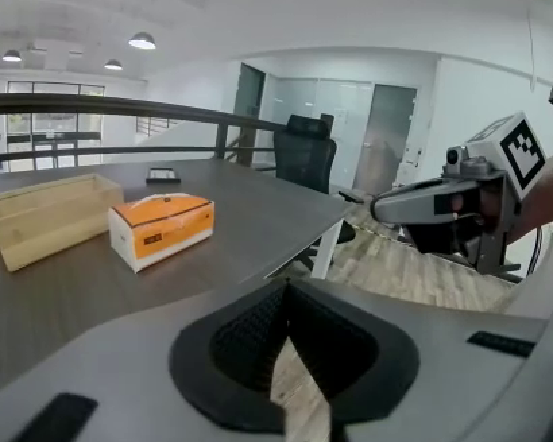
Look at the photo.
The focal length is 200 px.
If I'm looking through this camera, how far away is the packet seen at (162, 227)? (Unit: meters)
It's 0.28 meters away.
If I'm looking through this camera, how far away is pixel (188, 96)? (Unit: meters)
It's 3.76 meters away.
If I'm looking through this camera, how far away is pixel (343, 171)? (Unit: meters)
It's 4.01 meters away.
If I'm looking through this camera, how far away is pixel (128, 264)? (Unit: meters)
It's 0.27 meters away.
